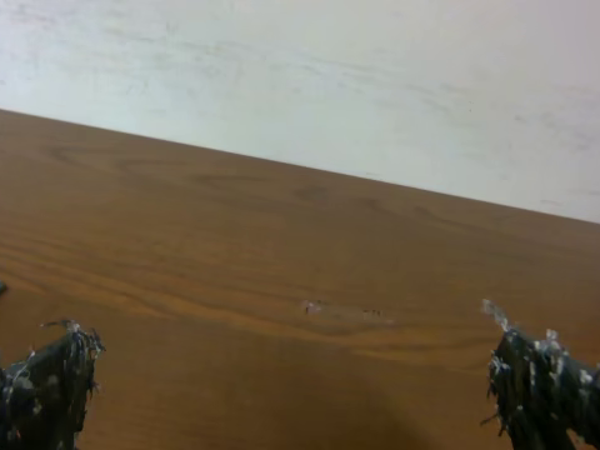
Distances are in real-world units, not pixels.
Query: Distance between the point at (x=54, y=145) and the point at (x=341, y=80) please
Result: 39.9 cm
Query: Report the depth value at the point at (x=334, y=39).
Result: 53.2 cm
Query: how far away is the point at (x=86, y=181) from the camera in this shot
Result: 46.7 cm
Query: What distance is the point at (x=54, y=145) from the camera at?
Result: 52.8 cm
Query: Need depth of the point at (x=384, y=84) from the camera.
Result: 55.7 cm
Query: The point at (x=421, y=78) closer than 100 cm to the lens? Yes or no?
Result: yes
